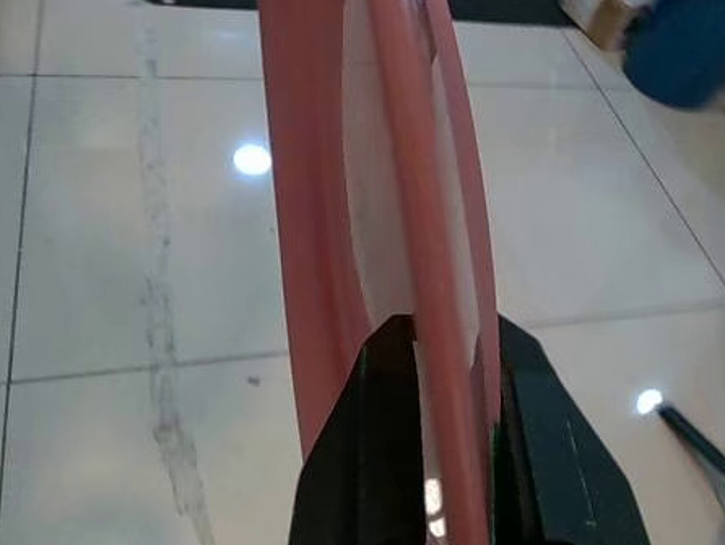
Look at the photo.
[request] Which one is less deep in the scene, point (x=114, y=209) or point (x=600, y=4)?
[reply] point (x=114, y=209)
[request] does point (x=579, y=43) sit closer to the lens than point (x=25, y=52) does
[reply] No
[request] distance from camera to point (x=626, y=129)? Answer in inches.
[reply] 50.1
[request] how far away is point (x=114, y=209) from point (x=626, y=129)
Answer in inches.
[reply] 37.3
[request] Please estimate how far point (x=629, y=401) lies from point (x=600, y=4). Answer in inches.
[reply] 35.6
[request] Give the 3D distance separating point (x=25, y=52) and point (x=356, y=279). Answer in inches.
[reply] 44.1
